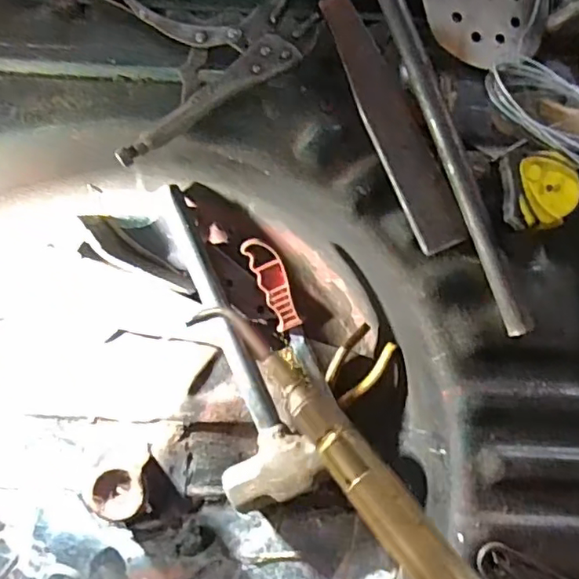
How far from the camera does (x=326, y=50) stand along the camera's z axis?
0.528 meters

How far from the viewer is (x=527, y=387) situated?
51.1cm

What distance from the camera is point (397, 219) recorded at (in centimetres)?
52.5

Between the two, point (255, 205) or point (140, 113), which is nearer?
point (140, 113)

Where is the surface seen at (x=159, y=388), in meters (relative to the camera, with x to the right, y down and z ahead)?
(-0.136, 0.104, 0.615)

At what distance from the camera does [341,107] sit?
531 mm

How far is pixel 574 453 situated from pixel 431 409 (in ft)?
0.409

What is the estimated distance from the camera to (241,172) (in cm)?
58.5

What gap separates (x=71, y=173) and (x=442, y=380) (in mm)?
411

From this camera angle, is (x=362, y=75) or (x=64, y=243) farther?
(x=64, y=243)

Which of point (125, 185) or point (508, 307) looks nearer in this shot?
point (508, 307)

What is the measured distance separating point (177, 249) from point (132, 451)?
0.215 m

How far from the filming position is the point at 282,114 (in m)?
0.538

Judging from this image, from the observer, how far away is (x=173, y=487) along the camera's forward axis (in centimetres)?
60.3

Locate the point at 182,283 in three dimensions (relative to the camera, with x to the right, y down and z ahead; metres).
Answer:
(-0.115, -0.006, 0.629)

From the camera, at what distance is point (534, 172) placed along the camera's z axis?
48.4cm

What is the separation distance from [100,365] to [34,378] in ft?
0.242

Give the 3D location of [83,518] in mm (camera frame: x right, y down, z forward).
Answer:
(-211, 235, 603)

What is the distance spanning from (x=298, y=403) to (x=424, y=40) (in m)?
0.347

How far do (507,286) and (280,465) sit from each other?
27.1cm

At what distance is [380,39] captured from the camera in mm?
530
